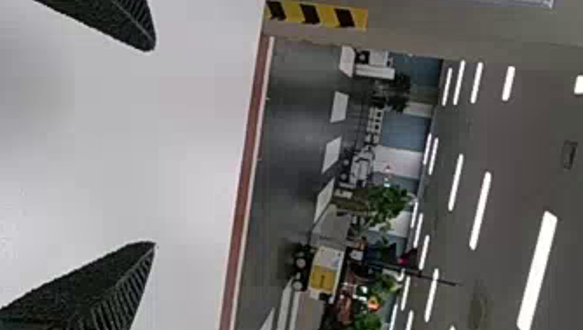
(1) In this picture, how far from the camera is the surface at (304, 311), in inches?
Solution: Maybe 285.2 inches.
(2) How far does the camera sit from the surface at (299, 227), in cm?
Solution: It's 573.1 centimetres away.
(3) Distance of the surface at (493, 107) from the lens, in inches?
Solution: Its depth is about 250.2 inches.
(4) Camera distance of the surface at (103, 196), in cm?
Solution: Its depth is about 31.2 centimetres.
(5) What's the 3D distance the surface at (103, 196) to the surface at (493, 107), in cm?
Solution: Somewhere around 713.3 centimetres.
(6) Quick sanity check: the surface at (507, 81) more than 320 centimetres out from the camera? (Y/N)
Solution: Y
